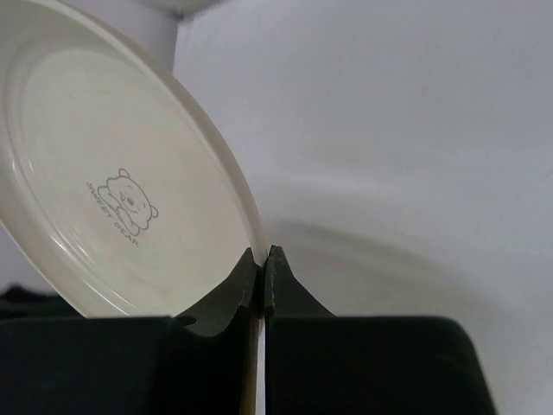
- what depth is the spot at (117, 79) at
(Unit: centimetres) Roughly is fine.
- Approximately 14 cm.
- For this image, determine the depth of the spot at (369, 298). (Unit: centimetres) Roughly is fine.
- Approximately 39 cm.
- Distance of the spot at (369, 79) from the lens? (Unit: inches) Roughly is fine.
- Approximately 16 in.
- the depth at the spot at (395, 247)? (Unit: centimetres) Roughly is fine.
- Approximately 38 cm.
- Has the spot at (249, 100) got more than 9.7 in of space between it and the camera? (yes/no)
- Yes.
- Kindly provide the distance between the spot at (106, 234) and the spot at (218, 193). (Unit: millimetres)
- Approximately 99 mm.
